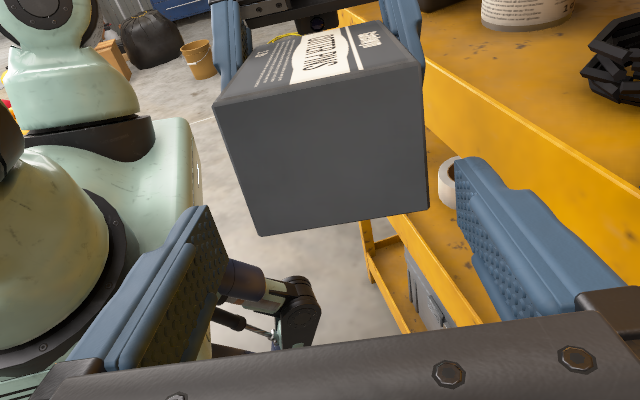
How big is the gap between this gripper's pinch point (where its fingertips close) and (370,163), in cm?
3.2

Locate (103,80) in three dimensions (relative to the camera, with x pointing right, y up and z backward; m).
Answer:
(-0.251, 0.138, -0.446)

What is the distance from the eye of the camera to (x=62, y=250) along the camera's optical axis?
25.7 centimetres

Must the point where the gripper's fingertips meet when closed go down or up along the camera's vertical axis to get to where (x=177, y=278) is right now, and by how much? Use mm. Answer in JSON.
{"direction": "down", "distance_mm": 18}

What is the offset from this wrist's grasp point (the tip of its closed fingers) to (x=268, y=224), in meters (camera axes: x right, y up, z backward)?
(-0.030, -0.007, -0.034)

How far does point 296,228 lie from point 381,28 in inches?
4.83

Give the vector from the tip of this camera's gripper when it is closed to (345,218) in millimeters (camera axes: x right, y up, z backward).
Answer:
(7, -4, -31)

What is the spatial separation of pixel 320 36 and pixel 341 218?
0.395 feet

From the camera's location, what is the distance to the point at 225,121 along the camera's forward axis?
15.9 centimetres

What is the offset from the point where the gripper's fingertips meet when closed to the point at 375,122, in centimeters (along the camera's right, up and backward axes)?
(1.8, 3.7, -0.6)

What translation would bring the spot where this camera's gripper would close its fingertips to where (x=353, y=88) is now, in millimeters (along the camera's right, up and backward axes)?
(8, 49, 2)

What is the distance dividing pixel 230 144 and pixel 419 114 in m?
0.08

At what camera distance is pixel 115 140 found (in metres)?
0.45

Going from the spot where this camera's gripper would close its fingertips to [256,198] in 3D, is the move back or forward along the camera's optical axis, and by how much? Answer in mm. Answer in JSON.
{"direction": "forward", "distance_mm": 26}

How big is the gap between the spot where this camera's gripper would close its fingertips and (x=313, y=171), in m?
0.03

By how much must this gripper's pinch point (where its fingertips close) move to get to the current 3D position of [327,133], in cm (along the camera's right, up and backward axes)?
(-0.2, 3.3, -0.8)

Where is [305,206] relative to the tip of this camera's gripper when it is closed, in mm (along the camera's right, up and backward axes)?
(-12, 2, -28)

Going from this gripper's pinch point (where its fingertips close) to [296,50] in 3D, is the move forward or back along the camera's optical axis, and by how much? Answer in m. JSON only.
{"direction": "forward", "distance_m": 0.059}

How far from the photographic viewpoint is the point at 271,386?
0.06 meters

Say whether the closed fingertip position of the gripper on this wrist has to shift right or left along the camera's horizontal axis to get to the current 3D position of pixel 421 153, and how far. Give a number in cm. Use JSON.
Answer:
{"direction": "right", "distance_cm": 3.9}
